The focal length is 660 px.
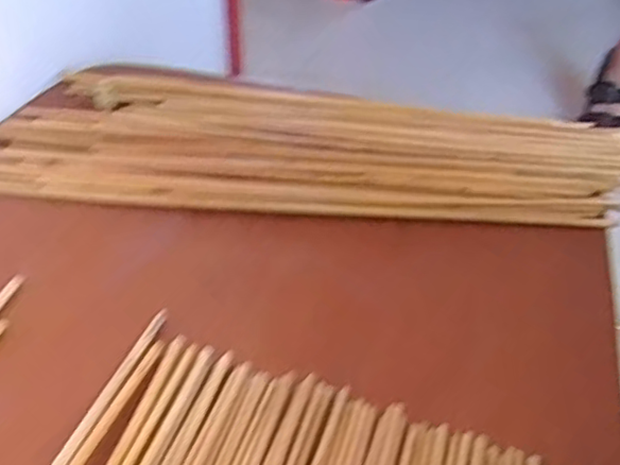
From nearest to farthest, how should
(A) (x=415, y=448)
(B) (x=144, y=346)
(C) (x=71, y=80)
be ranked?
(A) (x=415, y=448)
(B) (x=144, y=346)
(C) (x=71, y=80)

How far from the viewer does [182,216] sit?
548 millimetres

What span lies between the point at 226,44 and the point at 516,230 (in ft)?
2.263

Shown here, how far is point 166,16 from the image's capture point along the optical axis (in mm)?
1055

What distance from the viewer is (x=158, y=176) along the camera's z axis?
1.872 feet

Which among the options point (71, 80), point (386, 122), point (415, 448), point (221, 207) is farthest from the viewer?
point (71, 80)

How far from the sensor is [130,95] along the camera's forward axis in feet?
2.127

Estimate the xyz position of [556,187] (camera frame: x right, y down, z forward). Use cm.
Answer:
(20.9, -3.8, 55.7)

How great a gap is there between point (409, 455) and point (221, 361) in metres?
0.130

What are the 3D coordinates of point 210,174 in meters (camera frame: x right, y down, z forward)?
(-0.087, -0.051, 0.573)

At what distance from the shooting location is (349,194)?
1.826 ft

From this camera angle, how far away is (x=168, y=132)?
0.603 m

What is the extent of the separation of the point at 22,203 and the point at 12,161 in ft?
0.168

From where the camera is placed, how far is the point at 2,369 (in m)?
0.442

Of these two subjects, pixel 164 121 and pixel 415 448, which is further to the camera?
pixel 164 121

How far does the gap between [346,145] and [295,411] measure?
0.274 metres

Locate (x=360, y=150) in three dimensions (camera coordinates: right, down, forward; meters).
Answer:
(0.045, -0.074, 0.590)

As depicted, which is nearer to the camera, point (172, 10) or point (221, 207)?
point (221, 207)

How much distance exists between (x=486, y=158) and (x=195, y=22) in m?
0.638

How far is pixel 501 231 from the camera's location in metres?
0.534

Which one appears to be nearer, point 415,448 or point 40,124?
point 415,448

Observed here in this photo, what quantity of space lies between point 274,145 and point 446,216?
0.549 ft

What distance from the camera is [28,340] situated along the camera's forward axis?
1.487ft
